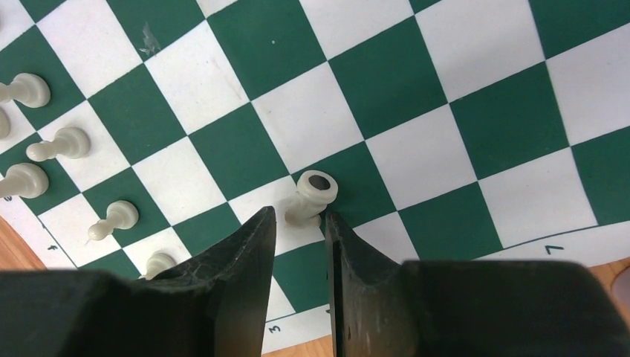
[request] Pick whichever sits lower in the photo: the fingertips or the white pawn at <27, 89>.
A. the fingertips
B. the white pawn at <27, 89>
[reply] A.
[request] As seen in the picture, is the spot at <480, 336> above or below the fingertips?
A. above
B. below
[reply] B.
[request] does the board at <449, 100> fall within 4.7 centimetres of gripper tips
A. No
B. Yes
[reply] A.
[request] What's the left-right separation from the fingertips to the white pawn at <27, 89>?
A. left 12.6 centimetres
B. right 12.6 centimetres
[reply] A.
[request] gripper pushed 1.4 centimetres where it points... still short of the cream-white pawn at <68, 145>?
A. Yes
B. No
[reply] A.
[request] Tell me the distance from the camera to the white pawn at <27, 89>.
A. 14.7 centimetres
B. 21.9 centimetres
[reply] A.
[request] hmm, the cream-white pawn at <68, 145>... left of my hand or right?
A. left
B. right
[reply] A.
